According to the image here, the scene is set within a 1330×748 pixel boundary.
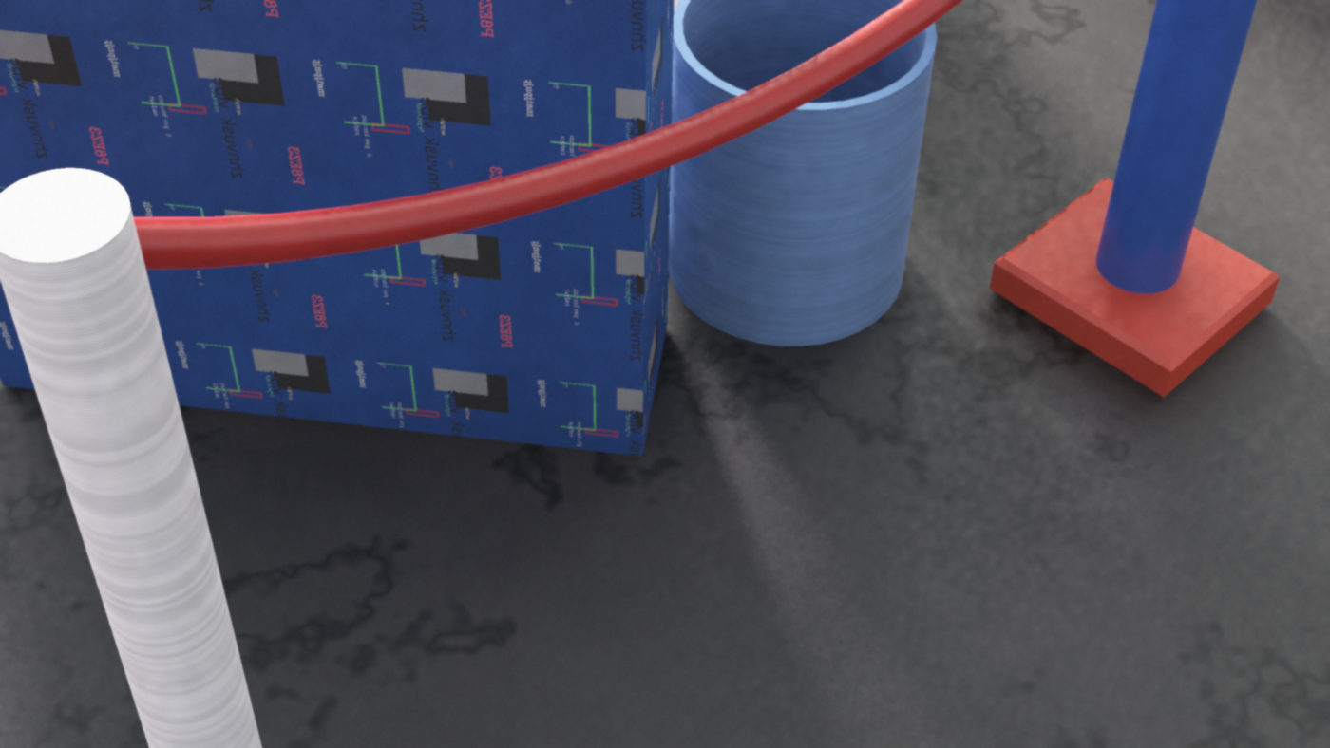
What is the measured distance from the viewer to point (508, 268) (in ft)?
1.712

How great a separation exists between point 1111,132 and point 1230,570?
194 mm

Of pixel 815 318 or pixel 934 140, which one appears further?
pixel 934 140

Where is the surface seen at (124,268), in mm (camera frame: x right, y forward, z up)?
(-77, 278, 15)

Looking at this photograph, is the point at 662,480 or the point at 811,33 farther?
the point at 811,33

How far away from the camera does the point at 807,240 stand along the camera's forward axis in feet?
1.874

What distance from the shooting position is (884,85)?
0.604m

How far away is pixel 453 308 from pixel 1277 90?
1.089 feet

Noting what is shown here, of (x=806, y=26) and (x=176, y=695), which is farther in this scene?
(x=806, y=26)

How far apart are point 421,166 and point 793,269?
0.429 feet

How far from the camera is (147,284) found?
0.288 meters

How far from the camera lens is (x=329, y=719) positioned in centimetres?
50.5

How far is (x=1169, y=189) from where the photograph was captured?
0.569 m

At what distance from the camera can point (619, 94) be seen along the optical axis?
475 mm

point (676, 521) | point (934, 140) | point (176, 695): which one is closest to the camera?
point (176, 695)

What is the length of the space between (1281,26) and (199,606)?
0.527 metres

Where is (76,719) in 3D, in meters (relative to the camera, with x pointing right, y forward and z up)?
(-0.153, 0.504, -0.090)

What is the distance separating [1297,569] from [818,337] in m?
0.156

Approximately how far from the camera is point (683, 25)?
0.568 m

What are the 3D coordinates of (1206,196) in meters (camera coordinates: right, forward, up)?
(0.183, 0.655, 0.060)

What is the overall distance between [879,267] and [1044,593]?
116 millimetres

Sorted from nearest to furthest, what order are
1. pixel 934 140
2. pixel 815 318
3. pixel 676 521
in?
pixel 676 521 < pixel 815 318 < pixel 934 140

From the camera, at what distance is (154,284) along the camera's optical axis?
545 mm
